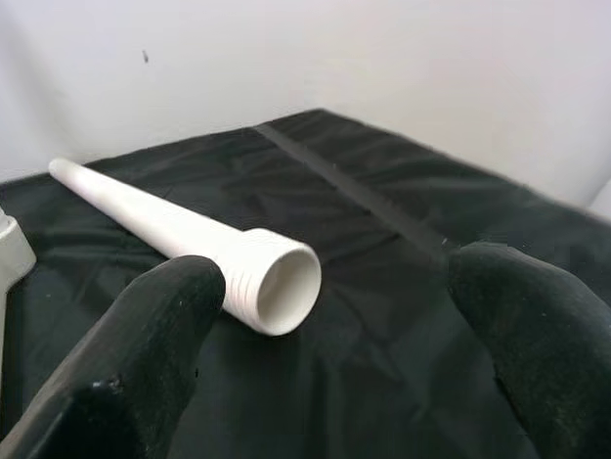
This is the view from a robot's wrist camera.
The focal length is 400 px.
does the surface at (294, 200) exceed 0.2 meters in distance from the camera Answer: yes
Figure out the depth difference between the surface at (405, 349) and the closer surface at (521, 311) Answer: 0.138 meters
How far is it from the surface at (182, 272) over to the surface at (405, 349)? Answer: 0.161 meters
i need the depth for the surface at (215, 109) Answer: 0.487 meters
